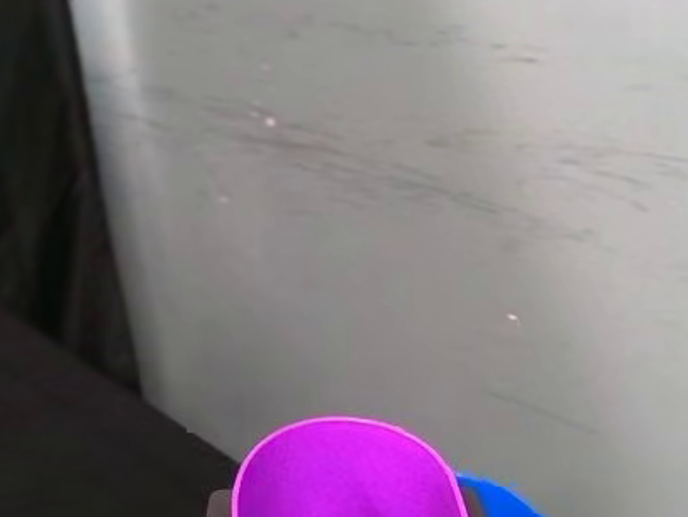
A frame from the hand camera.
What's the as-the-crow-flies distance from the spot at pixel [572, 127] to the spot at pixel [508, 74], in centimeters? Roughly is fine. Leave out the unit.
7
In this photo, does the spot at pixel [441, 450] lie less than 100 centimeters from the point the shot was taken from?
yes
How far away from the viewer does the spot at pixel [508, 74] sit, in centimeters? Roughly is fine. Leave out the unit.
59
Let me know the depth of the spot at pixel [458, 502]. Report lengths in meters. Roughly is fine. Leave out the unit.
0.15
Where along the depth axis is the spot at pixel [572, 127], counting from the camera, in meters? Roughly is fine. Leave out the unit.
0.57
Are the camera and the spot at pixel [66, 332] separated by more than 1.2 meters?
no
